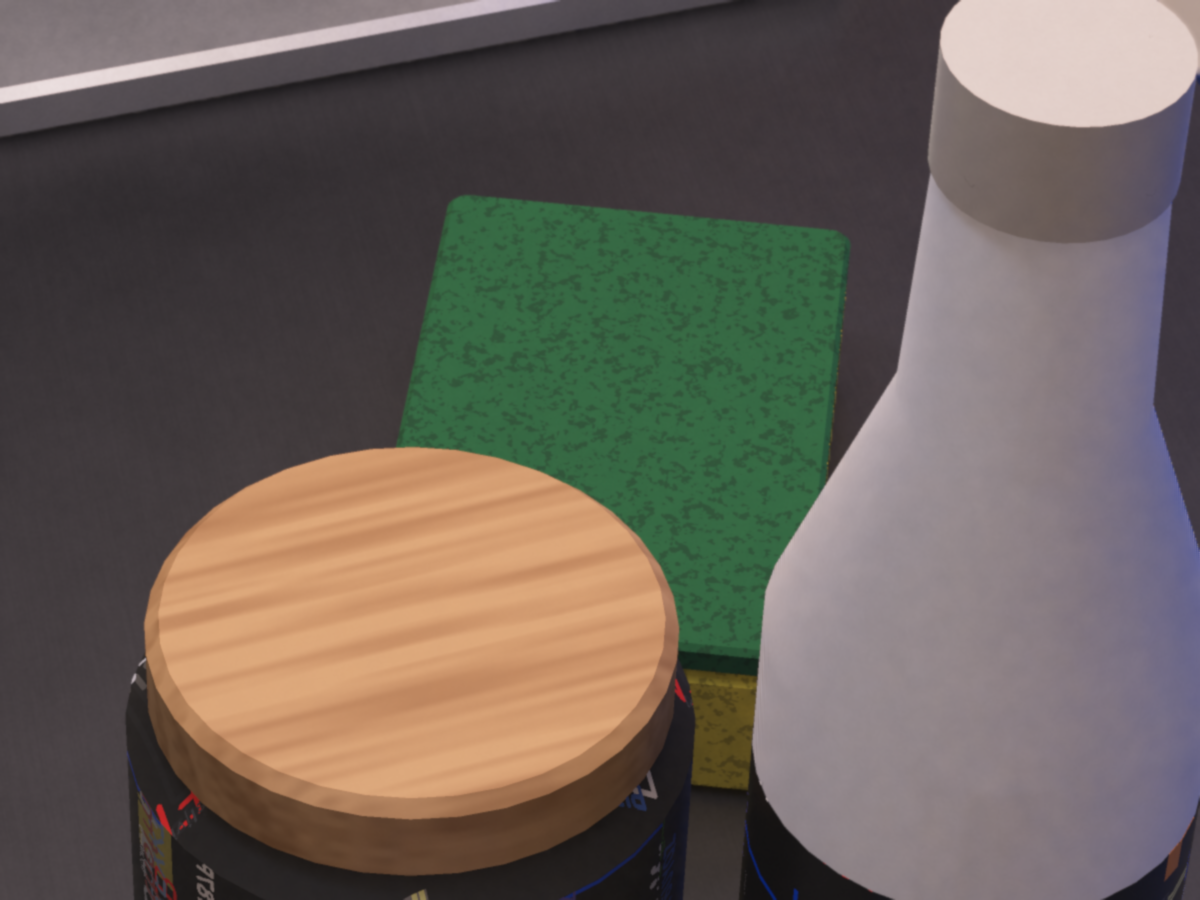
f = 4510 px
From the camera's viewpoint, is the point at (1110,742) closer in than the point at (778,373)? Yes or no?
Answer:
yes
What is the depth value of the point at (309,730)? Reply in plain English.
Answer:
The depth is 61.3 cm.
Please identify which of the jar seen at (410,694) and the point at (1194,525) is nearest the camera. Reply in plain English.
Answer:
The jar seen at (410,694), I think.
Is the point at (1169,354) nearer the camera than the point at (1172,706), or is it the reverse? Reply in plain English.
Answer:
The point at (1172,706) sits closer.
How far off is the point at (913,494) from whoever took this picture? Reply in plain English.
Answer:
It's about 55.5 cm away.
